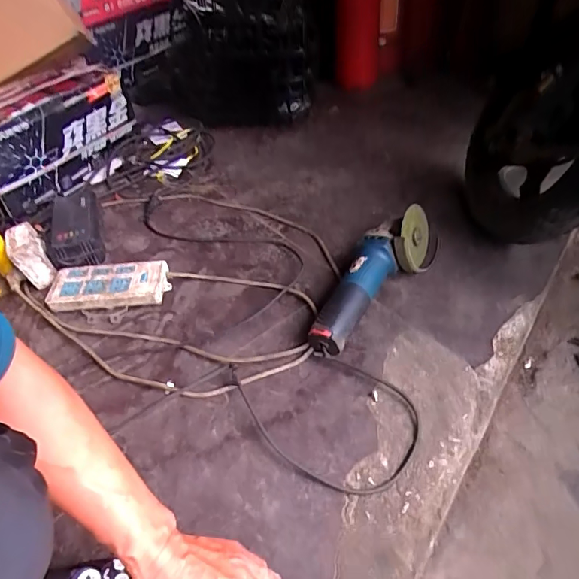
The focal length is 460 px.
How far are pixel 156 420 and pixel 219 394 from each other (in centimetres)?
9.2

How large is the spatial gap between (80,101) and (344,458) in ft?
3.055

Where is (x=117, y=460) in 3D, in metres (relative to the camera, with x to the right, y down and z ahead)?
(-0.147, 0.147, 0.397)

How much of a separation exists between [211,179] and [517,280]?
0.698 m

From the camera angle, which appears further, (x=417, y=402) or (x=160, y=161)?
(x=160, y=161)

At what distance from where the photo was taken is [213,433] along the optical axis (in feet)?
1.992

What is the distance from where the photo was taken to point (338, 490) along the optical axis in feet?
1.756

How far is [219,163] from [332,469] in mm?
829

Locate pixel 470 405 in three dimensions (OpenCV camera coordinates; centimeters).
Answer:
(23.2, 14.9, 59.3)

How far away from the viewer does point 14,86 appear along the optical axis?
3.409 ft

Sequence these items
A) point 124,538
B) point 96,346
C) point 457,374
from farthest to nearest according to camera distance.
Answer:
1. point 96,346
2. point 457,374
3. point 124,538

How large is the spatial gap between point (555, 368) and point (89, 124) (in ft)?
3.521

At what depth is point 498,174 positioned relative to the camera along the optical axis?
822mm

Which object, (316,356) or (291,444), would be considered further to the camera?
(316,356)

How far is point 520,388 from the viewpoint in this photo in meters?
0.663

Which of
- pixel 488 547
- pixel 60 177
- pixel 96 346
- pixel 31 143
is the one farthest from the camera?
pixel 60 177

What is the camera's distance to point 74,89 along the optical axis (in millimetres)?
1027

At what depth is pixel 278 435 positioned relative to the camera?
0.594 m

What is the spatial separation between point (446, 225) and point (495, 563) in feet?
1.885

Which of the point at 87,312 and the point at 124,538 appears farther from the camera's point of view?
the point at 87,312

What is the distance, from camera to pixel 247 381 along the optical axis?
0.660m

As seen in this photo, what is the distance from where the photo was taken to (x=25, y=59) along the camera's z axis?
104.6 centimetres

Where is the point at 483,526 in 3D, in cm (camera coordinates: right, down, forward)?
(23.0, 28.1, 54.8)
